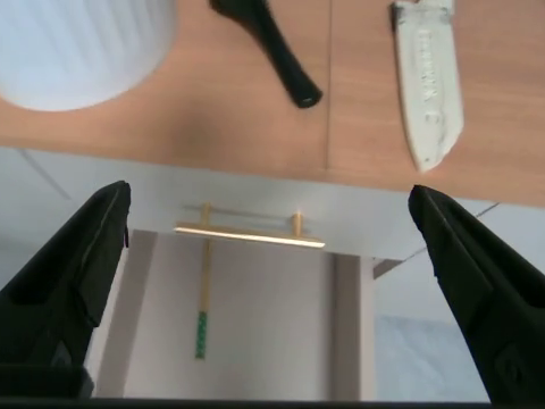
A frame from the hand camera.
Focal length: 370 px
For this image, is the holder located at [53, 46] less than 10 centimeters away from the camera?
nope
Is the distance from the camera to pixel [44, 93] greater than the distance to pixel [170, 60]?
nope
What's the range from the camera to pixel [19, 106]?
The depth of pixel [19, 106] is 25.6 centimeters.
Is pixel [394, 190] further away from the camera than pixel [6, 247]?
nope
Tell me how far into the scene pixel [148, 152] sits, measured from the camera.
The range from the camera to pixel [148, 152] is 26.2 centimeters.
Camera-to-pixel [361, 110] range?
The estimated depth of pixel [361, 110] from the camera is 30.4 centimeters.
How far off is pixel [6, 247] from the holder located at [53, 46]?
The holder located at [53, 46] and pixel [6, 247] are 48.8 centimeters apart.
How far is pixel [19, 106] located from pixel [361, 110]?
Taking depth into account, pixel [19, 106] and pixel [361, 110] are 25.7 centimeters apart.
